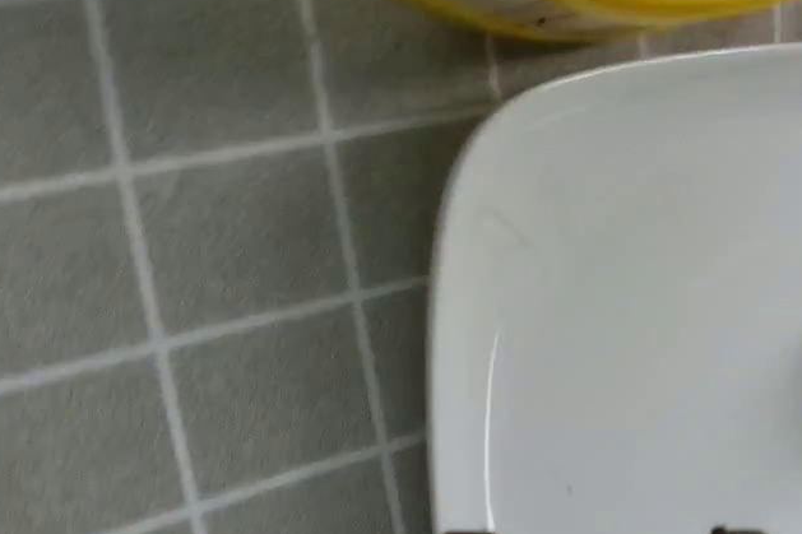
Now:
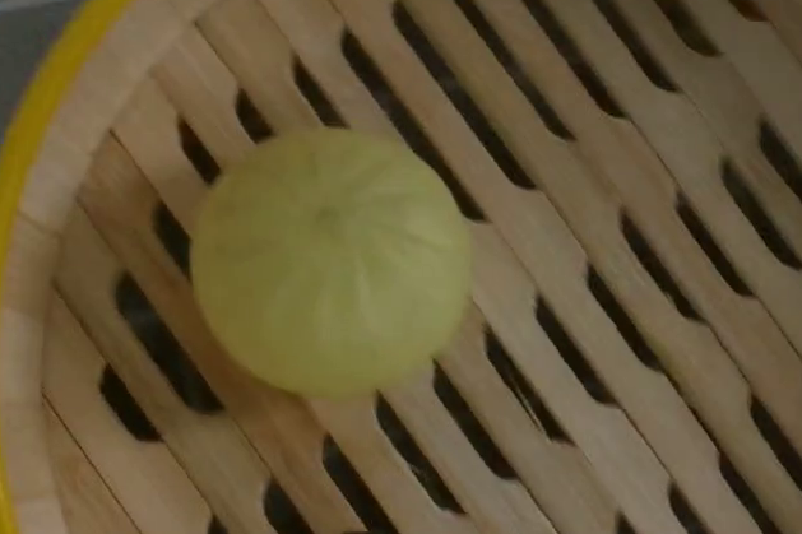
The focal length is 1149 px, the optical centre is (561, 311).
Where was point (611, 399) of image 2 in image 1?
out of view
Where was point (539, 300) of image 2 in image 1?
out of view
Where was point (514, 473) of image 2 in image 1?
out of view
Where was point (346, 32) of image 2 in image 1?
out of view
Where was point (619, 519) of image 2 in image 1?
out of view
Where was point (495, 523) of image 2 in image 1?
out of view
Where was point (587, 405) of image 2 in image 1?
out of view
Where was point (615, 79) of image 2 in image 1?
out of view
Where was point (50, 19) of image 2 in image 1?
out of view
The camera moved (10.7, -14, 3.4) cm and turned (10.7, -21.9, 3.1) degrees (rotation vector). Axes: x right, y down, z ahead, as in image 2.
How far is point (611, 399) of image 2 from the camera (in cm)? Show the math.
Same point in image 1: out of view, so can't triangulate
Depth by eye ≈ 24.4 cm
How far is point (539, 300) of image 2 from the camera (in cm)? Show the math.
Same point in image 1: out of view, so can't triangulate
Depth by eye ≈ 24.5 cm
